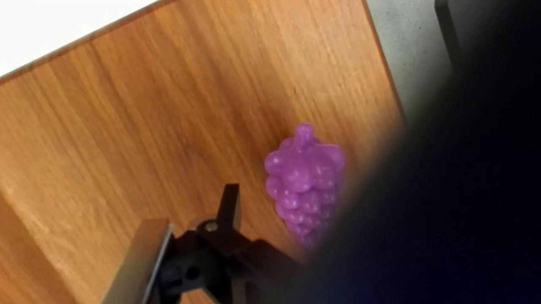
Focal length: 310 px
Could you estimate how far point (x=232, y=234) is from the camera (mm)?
106
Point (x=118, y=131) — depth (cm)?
17.7
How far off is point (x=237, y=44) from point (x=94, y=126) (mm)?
93
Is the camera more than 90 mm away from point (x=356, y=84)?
Yep.
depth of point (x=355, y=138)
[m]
0.189
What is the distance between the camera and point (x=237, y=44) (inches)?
6.7
